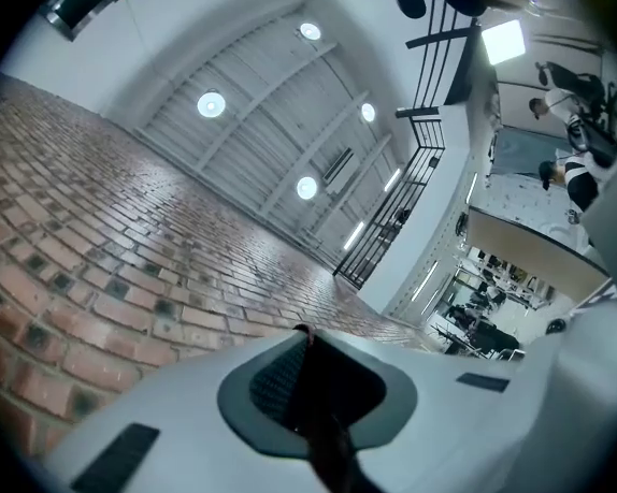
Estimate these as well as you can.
1. Please tell me whether pixel (393,211) or pixel (377,292) is farther from the camera.
Pixel (393,211).
2. Work out how far pixel (371,314) is from the camera's viewpoint.
Around 6.9 ft.
3. Which one's further back, pixel (358,283) or pixel (405,248)?
Pixel (358,283).
